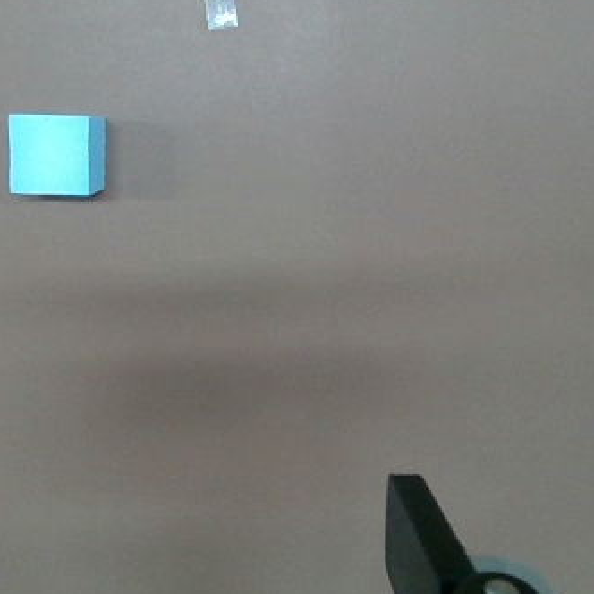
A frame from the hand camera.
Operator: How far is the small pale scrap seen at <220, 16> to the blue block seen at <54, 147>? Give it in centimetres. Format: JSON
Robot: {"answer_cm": 16.9}
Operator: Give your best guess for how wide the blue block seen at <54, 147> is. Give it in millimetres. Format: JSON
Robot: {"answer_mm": 72}
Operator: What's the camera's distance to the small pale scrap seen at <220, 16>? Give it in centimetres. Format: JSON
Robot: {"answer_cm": 55.9}
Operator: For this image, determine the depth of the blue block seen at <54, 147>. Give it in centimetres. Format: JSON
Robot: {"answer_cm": 53.1}
